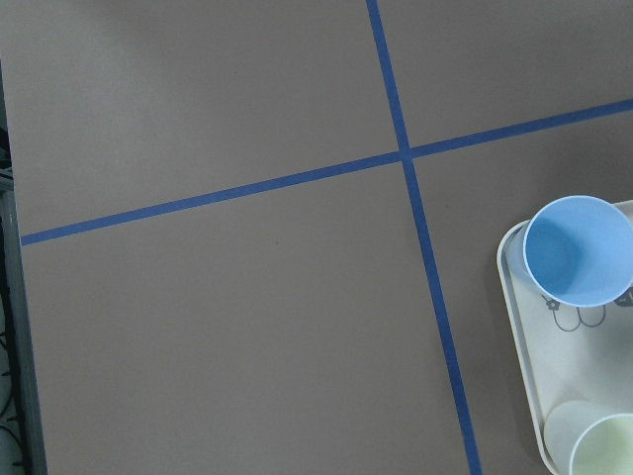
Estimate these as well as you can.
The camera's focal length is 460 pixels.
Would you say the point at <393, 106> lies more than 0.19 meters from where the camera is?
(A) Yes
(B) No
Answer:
(A)
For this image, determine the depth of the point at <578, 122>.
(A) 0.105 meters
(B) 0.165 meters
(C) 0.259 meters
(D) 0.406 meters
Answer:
(D)
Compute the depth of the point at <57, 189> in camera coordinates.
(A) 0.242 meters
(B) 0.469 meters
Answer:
(B)
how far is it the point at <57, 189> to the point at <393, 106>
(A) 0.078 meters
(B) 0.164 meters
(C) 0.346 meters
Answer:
(C)
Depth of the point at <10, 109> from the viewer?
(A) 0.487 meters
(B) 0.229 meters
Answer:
(A)
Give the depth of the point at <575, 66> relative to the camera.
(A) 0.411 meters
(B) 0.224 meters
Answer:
(A)
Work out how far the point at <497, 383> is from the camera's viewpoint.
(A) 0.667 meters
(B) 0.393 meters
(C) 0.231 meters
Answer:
(B)
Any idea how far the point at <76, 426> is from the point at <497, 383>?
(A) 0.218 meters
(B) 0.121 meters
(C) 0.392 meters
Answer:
(C)
